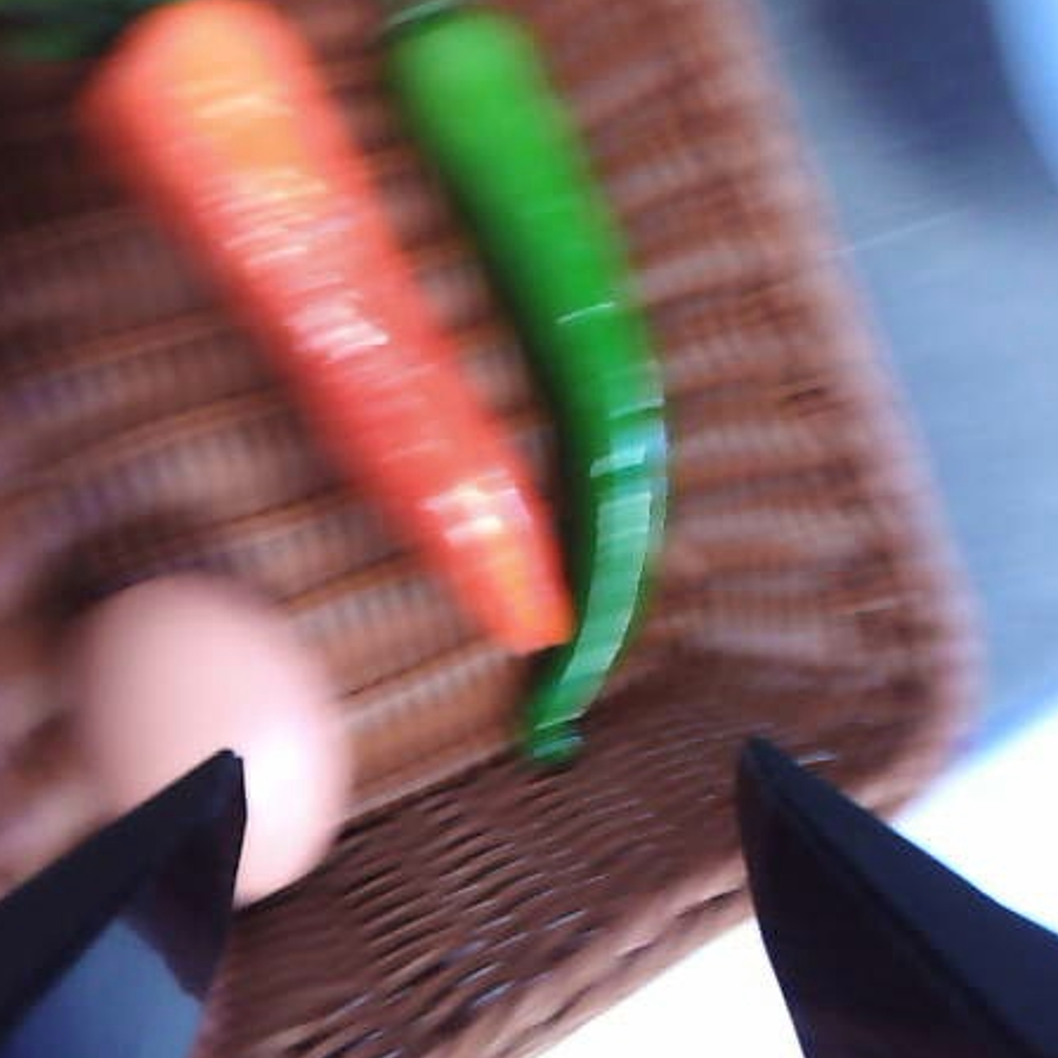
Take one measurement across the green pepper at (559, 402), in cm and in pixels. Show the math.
Physical size ≈ 14.6 cm
Opposite edges: (479, 3), (613, 665)
Size in the image = sqrt((613 - 479)^2 + (665 - 3)^2) = 675 px
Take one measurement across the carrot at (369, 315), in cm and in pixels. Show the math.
Physical size ≈ 13.6 cm
Opposite edges: (142, 18), (558, 561)
Size in the image = sqrt((558 - 142)^2 + (561 - 18)^2) = 684 px
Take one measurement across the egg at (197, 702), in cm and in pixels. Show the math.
Physical size ≈ 6.2 cm
Opposite edges: (138, 584), (288, 884)
Size in the image = sqrt((288 - 138)^2 + (884 - 584)^2) = 335 px
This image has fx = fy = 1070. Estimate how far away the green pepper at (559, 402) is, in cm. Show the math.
Distance from the camera = focal length * physical size / size in the image = 1070 * 14.6 / 675 = 23.1 cm
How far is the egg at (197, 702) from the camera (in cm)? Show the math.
Distance from the camera = focal length * physical size / size in the image = 1070 * 6.2 / 335 = 19.8 cm
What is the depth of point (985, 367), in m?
0.325
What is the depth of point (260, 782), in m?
0.190
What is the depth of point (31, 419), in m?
0.214
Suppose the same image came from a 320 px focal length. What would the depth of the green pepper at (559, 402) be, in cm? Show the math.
Distance from the camera = focal length * physical size / size in the image = 320 * 14.6 / 675 = 6.9 cm
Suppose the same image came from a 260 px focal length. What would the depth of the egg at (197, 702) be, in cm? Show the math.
Distance from the camera = focal length * physical size / size in the image = 260 * 6.2 / 335 = 4.8 cm
